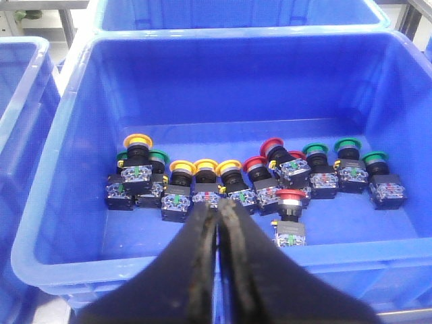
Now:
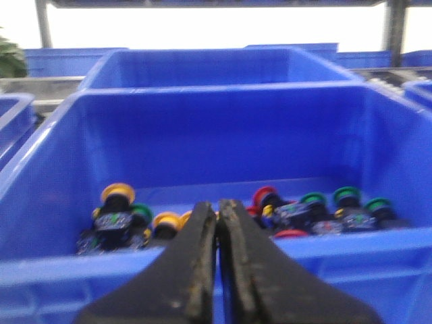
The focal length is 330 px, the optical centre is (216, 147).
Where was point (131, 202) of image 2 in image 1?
[149, 148]
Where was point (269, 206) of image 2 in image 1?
[274, 161]
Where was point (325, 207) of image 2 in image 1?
[325, 157]
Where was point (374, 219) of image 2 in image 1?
[367, 174]
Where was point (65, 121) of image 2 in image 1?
[85, 79]
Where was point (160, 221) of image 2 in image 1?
[176, 167]
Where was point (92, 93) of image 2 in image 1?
[107, 38]
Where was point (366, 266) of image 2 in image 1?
[345, 265]
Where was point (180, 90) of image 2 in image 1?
[195, 36]
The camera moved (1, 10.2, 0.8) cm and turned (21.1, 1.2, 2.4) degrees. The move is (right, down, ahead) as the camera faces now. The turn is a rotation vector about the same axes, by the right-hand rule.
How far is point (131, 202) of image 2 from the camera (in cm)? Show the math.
Match in image 1: (149, 148)
Lens distortion: small
With the camera's turn undone = (149, 148) rotated by (-21.1, -1.2, -2.4) degrees = (139, 279)
Disparity in y = 279 - 202 = 77 px
Pixels from centre = 279 - 147 = 132 px
Depth = (focal length × move down - pixels from centre × move ahead) / disparity = (330 × 10.2 - 132 × 0.8) / 77 = (3366 - 105.6) / 77 = 3260.4 / 77 = 42.3 cm
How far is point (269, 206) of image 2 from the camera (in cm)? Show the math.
Match in image 1: (274, 161)
Lens distortion: small
With the camera's turn undone = (274, 161) rotated by (-21.1, -1.2, -2.4) degrees = (275, 288)
Disparity in y = 288 - 206 = 82 px
Pixels from centre = 288 - 147 = 141 px
Depth = (focal length × move down - pixels from centre × move ahead) / disparity = (330 × 10.2 - 141 × 0.8) / 82 = (3366 - 112.8) / 82 = 3253.2 / 82 = 39.7 cm
